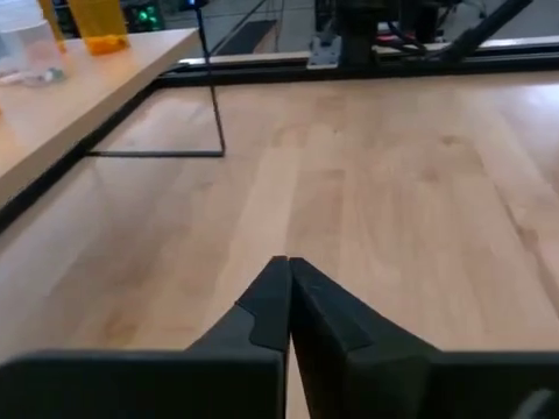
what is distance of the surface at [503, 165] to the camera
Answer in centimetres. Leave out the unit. 39.5
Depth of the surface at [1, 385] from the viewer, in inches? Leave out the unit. 1.3
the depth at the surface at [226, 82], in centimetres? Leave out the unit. 67.5
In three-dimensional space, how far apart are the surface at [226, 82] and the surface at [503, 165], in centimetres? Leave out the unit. 46.4
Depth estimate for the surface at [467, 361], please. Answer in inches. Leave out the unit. 1.4
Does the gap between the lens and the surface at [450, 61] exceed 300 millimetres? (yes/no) Yes.
